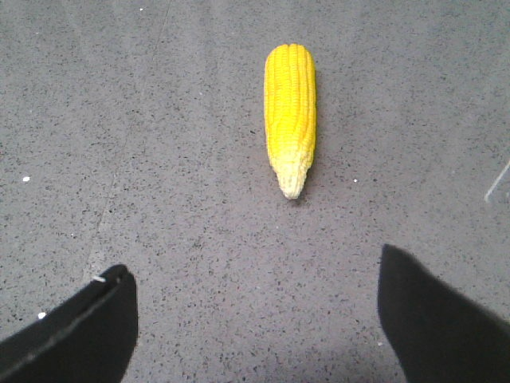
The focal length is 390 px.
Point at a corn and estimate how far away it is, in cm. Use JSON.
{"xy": [289, 81], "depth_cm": 36.9}
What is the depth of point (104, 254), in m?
0.312
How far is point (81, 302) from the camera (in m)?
0.090
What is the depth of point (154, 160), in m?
0.370
